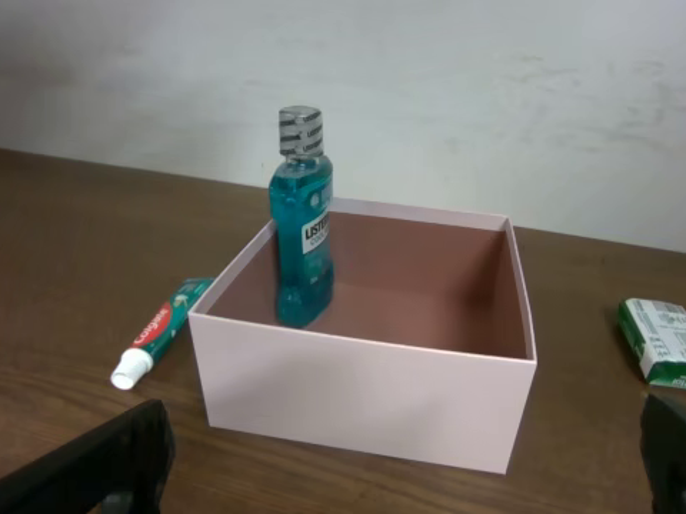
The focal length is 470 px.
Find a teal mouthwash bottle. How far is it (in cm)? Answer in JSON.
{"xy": [302, 180], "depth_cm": 33.3}
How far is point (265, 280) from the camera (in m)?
0.352
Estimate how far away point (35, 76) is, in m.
0.689
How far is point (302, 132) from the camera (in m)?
0.329
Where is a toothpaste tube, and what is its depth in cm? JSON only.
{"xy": [149, 347], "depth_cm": 33.8}
